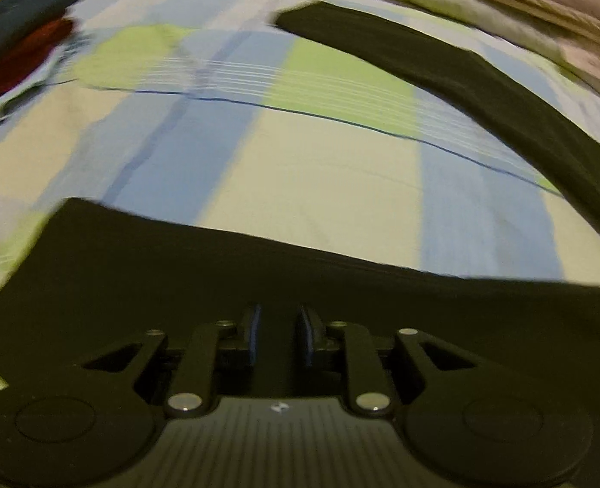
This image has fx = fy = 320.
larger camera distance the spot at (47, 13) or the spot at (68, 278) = The spot at (47, 13).
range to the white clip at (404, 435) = Not found.
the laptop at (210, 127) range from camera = Not in frame.
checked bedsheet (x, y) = (307, 160)
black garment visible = Yes.
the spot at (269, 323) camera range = 161 mm.
